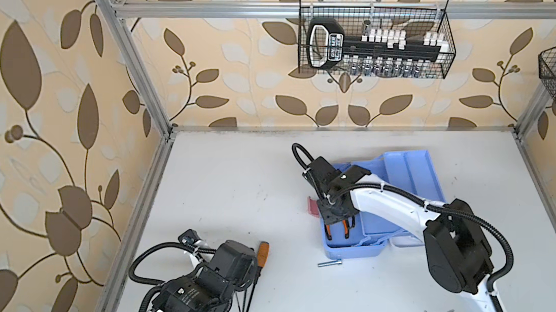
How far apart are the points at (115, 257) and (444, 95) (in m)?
1.059
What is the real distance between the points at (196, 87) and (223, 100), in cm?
8.9
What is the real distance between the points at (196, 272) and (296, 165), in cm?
30.4
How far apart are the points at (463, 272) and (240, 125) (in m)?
0.901
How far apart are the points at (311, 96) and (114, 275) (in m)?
0.740
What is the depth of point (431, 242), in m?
0.563
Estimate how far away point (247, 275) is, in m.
0.633
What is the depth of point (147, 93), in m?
1.136
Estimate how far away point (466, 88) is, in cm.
113.4
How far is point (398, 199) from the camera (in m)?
0.647
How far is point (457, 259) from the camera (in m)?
0.580
